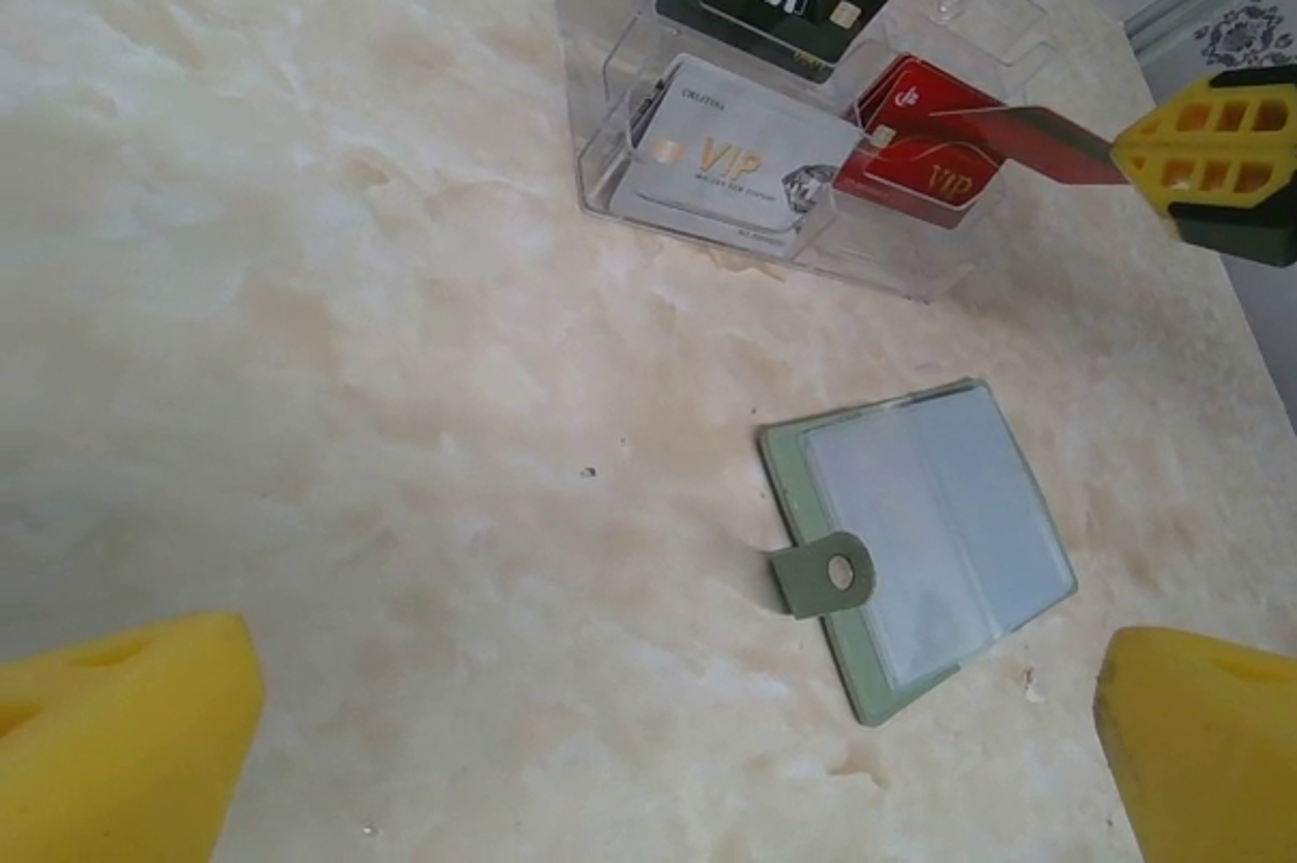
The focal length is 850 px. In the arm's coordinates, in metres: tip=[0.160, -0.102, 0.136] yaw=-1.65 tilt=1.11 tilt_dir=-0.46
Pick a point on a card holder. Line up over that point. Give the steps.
Card holder: at (928, 542)
Where the gripper would land: (325, 745)
Error right in the image ≈ 0.206 m
Error up in the image ≈ 0.084 m
Image right, in the arm's axes = (cos(yaw), sin(yaw)) = (cos(-1.65), sin(-1.65)) = (-0.079, -0.997)
Image up, in the arm's axes = (-sin(yaw), cos(yaw)) = (0.997, -0.079)
Move = error right * image right + error up * image up = 0.206 * (-0.079, -0.997) + 0.084 * (0.997, -0.079) = (0.067, -0.212) m
Target = tip + move = (0.160, -0.102) + (0.067, -0.212) = (0.227, -0.314) m
Length of the move = sqrt(0.067^2 + (-0.212)^2) = 0.222 m
Lined up to begin with (within 0.02 m)? 0.222 >= 0.02, so no
